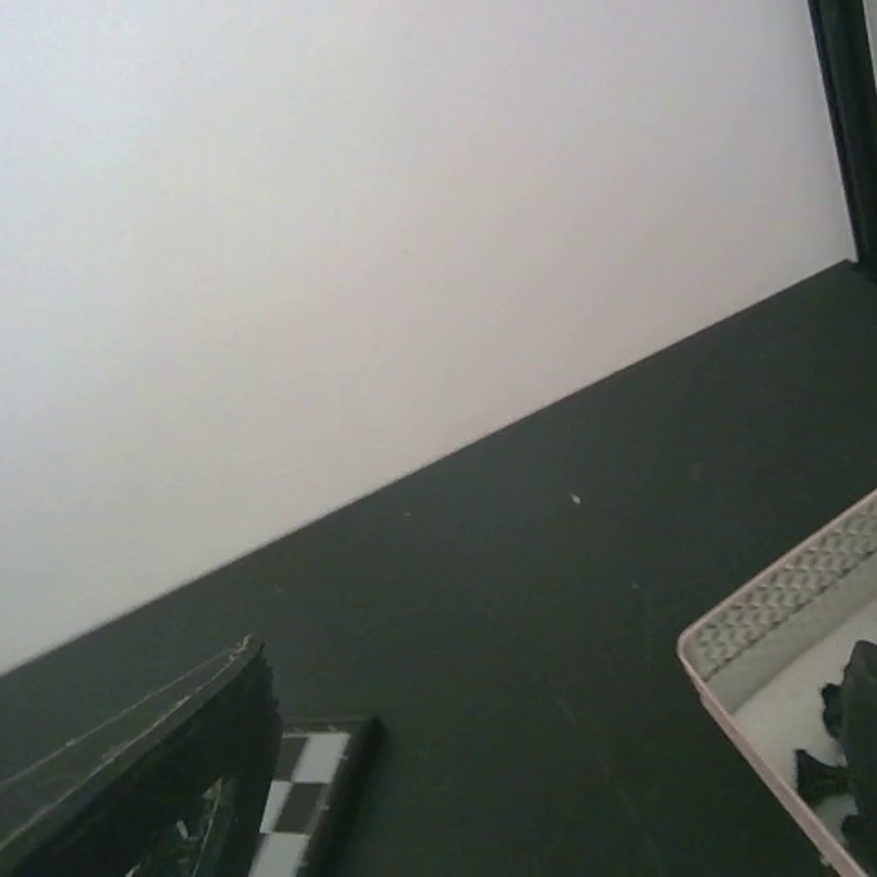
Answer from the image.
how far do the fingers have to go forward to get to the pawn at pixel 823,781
16.6 cm.
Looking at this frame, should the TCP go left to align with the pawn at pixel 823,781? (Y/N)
N.
